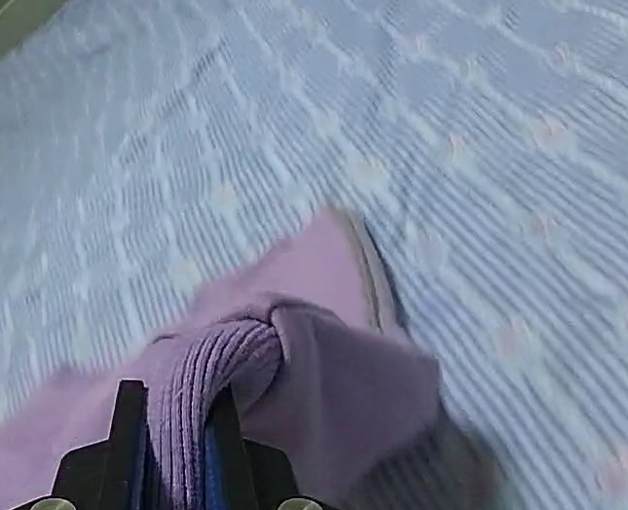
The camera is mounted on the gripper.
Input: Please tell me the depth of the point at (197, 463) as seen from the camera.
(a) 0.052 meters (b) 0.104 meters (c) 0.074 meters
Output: b
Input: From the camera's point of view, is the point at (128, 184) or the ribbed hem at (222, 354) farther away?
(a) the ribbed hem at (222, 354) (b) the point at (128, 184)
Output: b
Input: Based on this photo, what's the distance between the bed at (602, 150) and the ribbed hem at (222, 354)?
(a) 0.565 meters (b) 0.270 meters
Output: b
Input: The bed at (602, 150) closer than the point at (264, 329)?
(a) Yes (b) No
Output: b
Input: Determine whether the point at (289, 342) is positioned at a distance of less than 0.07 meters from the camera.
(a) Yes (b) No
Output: b
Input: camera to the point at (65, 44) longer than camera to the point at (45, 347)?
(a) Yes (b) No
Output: a
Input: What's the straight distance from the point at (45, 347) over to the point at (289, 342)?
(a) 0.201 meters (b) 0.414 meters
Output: b
